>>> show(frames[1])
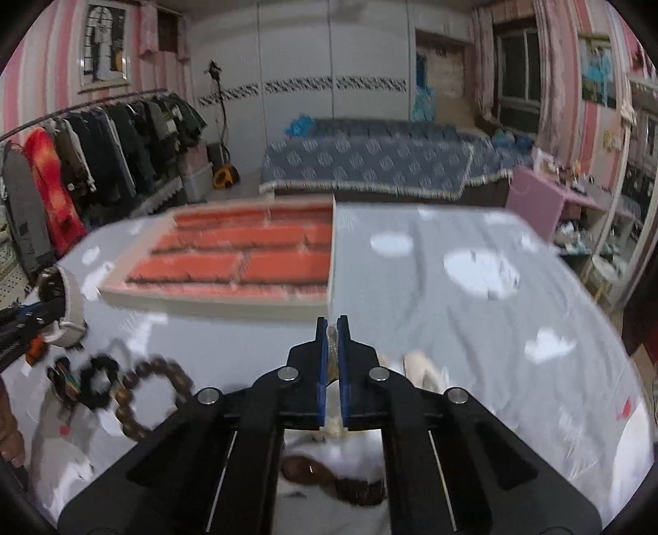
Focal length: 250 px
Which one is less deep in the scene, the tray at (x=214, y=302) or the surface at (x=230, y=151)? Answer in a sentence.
The tray at (x=214, y=302) is closest.

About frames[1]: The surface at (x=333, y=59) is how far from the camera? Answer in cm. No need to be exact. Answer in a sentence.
The surface at (x=333, y=59) sits about 245 cm away.

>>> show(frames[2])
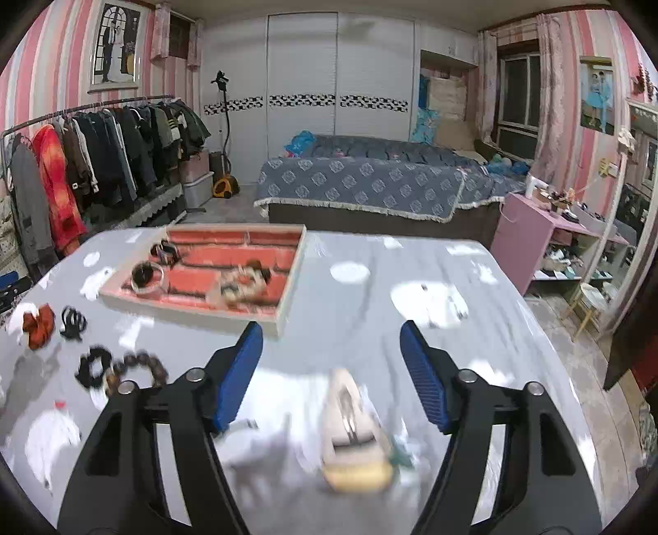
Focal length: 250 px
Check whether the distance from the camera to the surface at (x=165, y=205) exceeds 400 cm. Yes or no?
No.

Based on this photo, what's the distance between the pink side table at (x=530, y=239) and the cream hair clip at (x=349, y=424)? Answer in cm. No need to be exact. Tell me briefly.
~162 cm

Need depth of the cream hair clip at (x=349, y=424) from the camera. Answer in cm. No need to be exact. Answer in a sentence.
I'd say 18 cm.

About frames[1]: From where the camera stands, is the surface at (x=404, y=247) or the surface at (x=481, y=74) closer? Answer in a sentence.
The surface at (x=404, y=247) is nearer.

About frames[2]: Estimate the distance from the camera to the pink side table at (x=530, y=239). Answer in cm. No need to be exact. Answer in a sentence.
It's 120 cm away.

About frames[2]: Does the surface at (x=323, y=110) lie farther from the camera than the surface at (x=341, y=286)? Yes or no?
Yes.

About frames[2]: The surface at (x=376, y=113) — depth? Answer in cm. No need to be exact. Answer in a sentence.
I'd estimate 290 cm.

